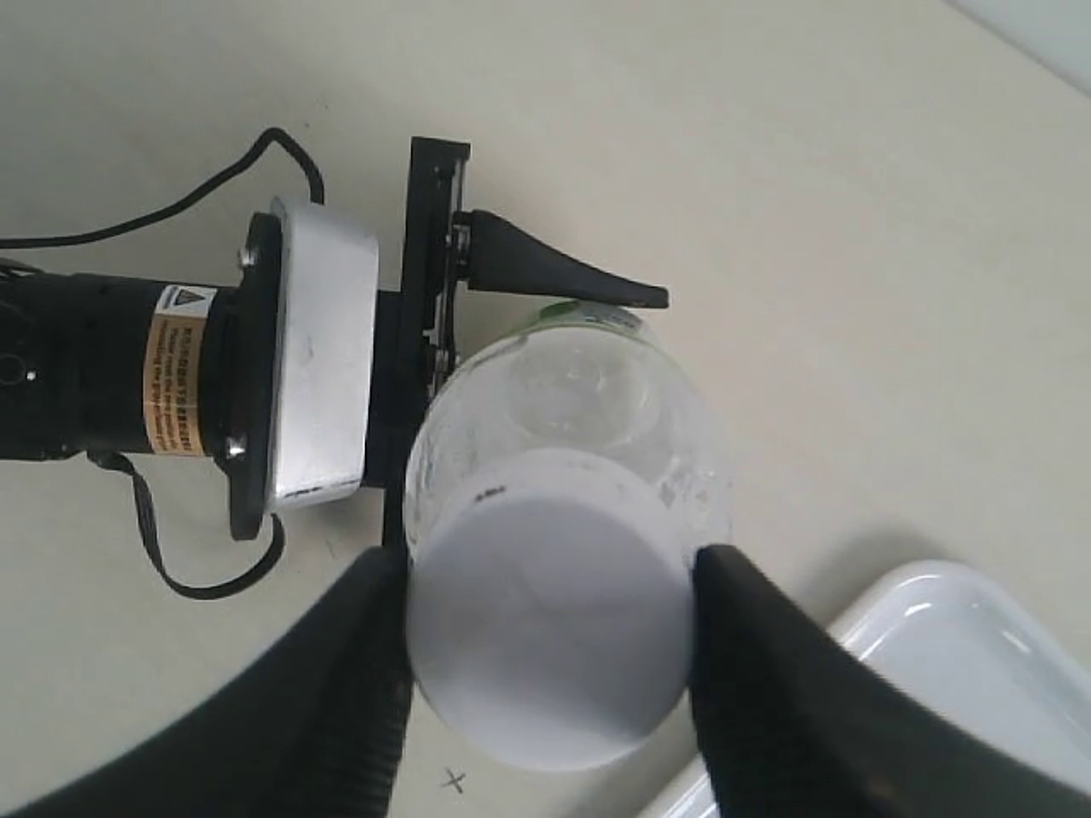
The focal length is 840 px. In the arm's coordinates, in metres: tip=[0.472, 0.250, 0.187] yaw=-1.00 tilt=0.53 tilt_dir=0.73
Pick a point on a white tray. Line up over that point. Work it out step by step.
White tray: pixel (933, 626)
Spot straight below the gripper: (553, 612)
Gap right in the image ≈ 0.127 m
Gap up in the image ≈ -0.022 m
Image right, in the arm's axes = (cos(yaw), sin(yaw)) = (cos(-1.00), sin(-1.00)) = (0.540, -0.841)
Image up, in the arm's axes = (-sin(yaw), cos(yaw)) = (0.841, 0.540)
Move = gap right × image right + gap up × image up = 0.127 × (0.540, -0.841) + (-0.022) × (0.841, 0.540) = (0.050, -0.119) m
Target = tip + move = (0.472, 0.250) + (0.050, -0.119) = (0.522, 0.131) m
Distance to move = √(0.050² + (-0.119)²) = 0.129 m
Lined up to begin with (within 0.02 m)? 0.129 ≥ 0.02, so no
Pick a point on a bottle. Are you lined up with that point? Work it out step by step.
Bottle: pixel (566, 476)
Spot straight below the gripper: (553, 612)
Gap right in the image ≈ 0.002 m
Gap up in the image ≈ 0.018 m
Image right, in the arm's axes = (cos(yaw), sin(yaw)) = (cos(-1.00), sin(-1.00)) = (0.540, -0.841)
Image up, in the arm's axes = (-sin(yaw), cos(yaw)) = (0.841, 0.540)
Move = gap right × image right + gap up × image up = 0.002 × (0.540, -0.841) + 0.018 × (0.841, 0.540) = (0.016, 0.008) m
Target = tip + move = (0.472, 0.250) + (0.016, 0.008) = (0.488, 0.258) m
Distance to move = √(0.016² + 0.008²) = 0.018 m
Lined up (within 0.02 m)? 0.018 < 0.02, so yes
